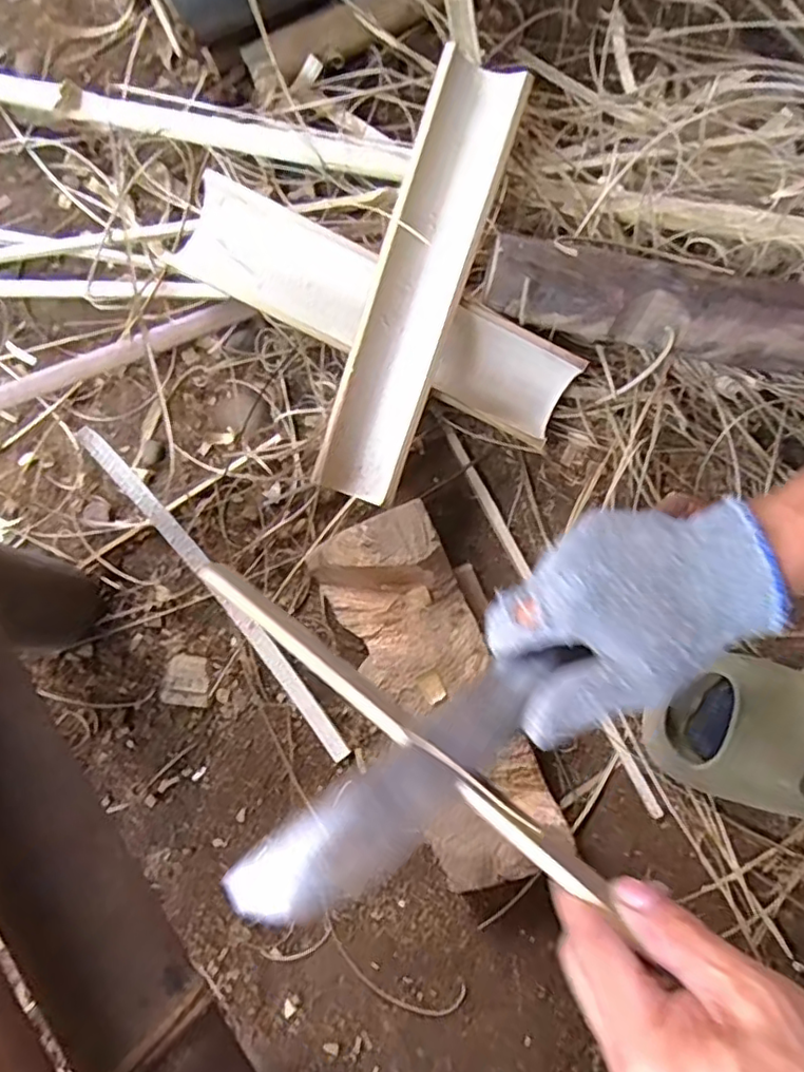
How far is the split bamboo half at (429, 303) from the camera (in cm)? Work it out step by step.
Edge pixels: (487, 69), (353, 496)
Physical size ≈ 35.4 cm
Size in pixels = √((487 − 353)² + (496 − 69)²) = 448 px
Focal length ≈ 630 px
Distance from the camera = focal length × physical size ÷ size in pixels = 630 × 35.4 ÷ 448 = 49.8 cm
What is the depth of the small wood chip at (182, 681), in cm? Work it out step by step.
Edge pixels: (184, 653), (184, 707)
Physical size ≈ 4.7 cm
Size in pixels = 707 − 653 = 54 px
Distance from the camera = focal length × physical size ÷ size in pixels = 630 × 4.7 ÷ 54 = 54.8 cm
